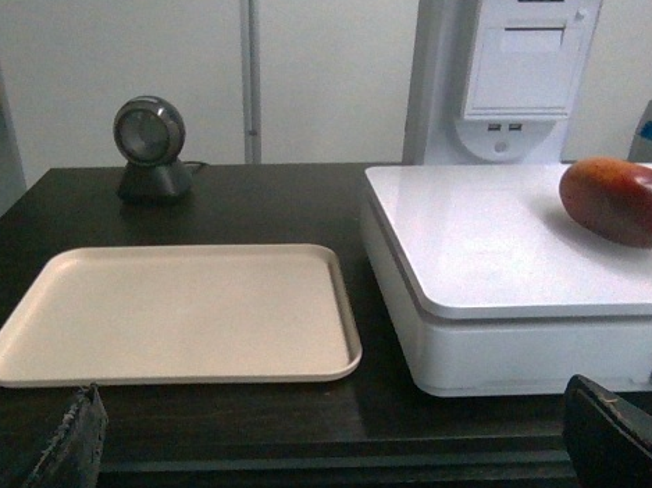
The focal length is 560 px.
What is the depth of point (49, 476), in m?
0.08
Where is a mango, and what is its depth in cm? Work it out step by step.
Position in the image: (627, 203)
Edges: (614, 242), (638, 164)
Apparent size = √((638 − 614)² + (242 − 164)²) = 82 px
True size ≈ 6.1 cm
Distance = focal length × true size / apparent size = 560 × 6.1 / 82 = 41.7 cm
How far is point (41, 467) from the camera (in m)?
0.08
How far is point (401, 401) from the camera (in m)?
0.41
